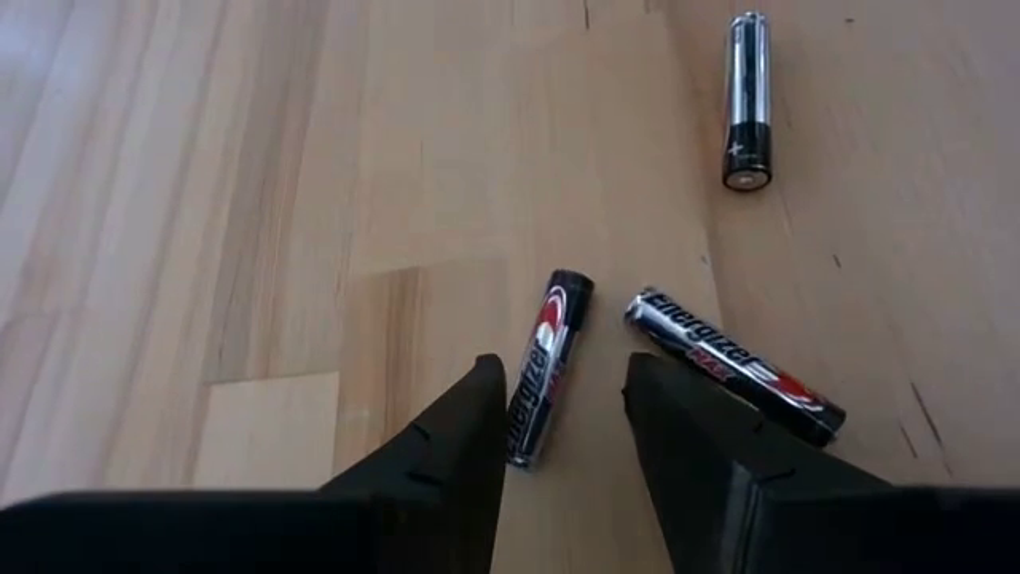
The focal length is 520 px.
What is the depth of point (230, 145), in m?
0.17
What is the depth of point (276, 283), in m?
0.15
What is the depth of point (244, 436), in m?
0.13
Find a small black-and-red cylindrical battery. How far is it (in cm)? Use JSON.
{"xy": [545, 367], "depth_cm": 10.8}
